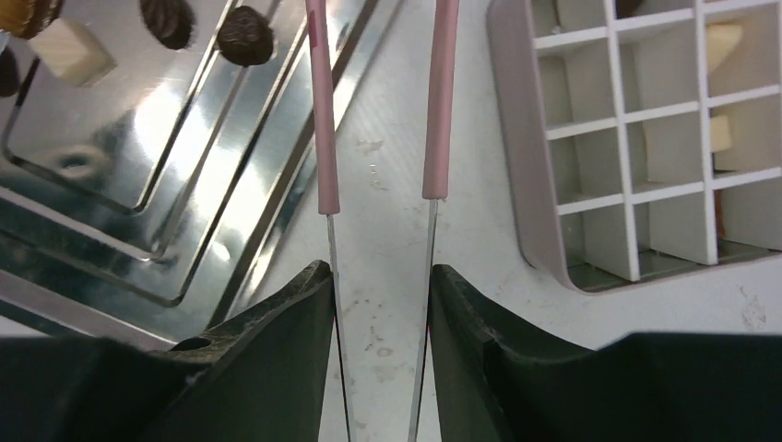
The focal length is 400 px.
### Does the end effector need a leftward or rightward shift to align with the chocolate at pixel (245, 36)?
left

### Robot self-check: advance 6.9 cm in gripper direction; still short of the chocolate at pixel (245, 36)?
yes

